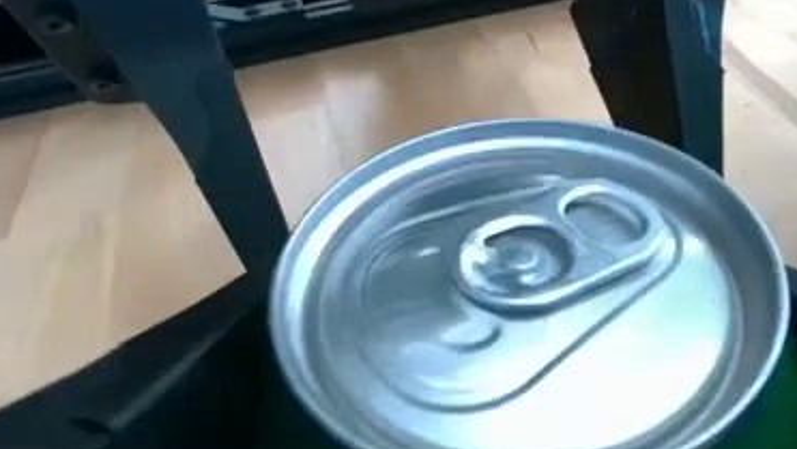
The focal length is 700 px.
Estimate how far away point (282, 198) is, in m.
0.289
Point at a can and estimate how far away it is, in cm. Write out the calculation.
Pixel: (540, 396)
Edge pixels: (273, 342), (787, 342)
Size in pixels = 787 - 273 = 514 px
Actual size: about 5.5 cm
Distance = focal length * actual size / size in pixels = 700 * 5.5 / 514 = 7.5 cm
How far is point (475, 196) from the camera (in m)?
0.092
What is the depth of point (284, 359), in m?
0.075
